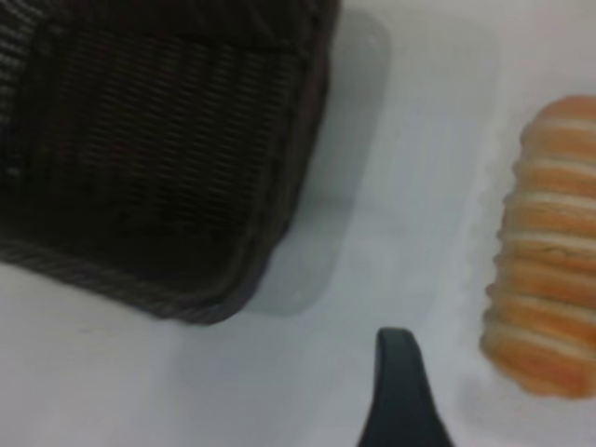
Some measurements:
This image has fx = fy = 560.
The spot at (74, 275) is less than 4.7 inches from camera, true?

no

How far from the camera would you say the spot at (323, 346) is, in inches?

13.4 inches

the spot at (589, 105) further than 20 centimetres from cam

yes

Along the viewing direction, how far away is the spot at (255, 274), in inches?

11.2 inches

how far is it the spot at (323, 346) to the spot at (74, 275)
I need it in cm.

14.7 centimetres

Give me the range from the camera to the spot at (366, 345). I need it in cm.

33.2 centimetres

